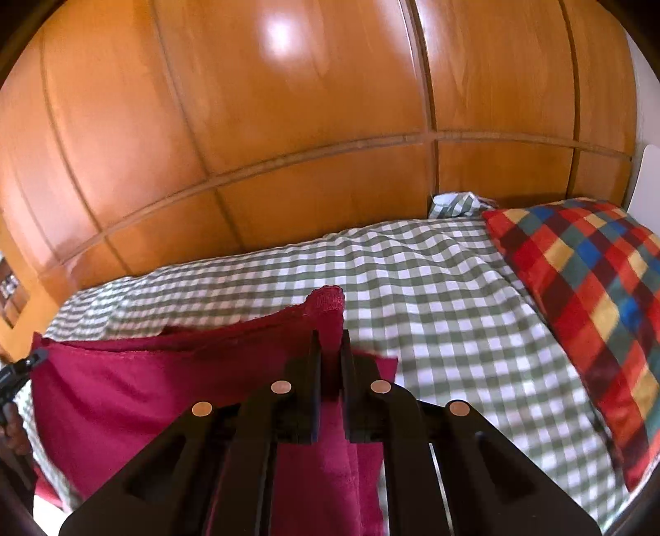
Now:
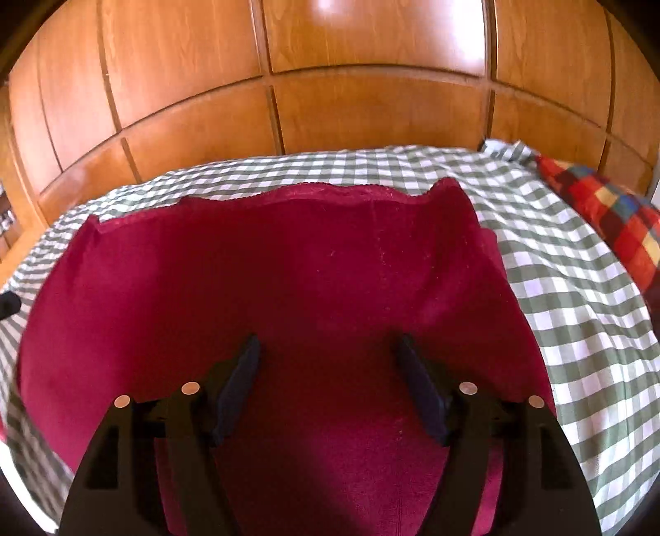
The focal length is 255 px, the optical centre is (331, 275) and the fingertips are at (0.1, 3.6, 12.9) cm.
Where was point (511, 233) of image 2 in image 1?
[423, 346]
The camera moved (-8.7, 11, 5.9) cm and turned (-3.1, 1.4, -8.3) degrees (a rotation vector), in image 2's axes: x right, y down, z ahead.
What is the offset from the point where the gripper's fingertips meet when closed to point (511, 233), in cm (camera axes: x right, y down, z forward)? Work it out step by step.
In image 1: (423, 346)
Lens distortion: too large to triangulate
Depth ~ 18.8 cm
Right of the camera ~ 16.5 cm
Down from the camera ~ -3.8 cm
Offset = (right, down, depth) - fingertips = (16.5, -3.8, 18.8) - (0.1, 3.6, 12.9) = (16.4, -7.4, 5.9) cm
Between the fingers? no
